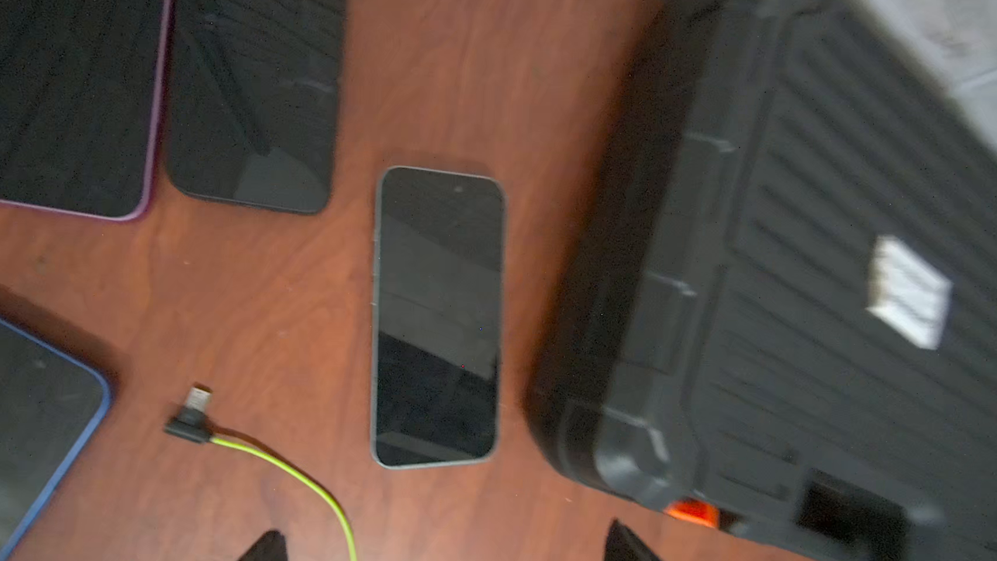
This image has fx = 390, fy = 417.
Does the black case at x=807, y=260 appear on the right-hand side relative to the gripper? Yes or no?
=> yes
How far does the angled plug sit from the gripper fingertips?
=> approx 14.8 centimetres
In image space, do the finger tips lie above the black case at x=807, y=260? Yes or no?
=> No.
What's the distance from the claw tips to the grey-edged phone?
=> Around 13.3 centimetres to the grey-edged phone.
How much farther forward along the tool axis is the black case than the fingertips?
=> The black case is 13.1 centimetres ahead.
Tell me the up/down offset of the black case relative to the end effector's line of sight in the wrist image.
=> Around 2.1 centimetres up, I think.
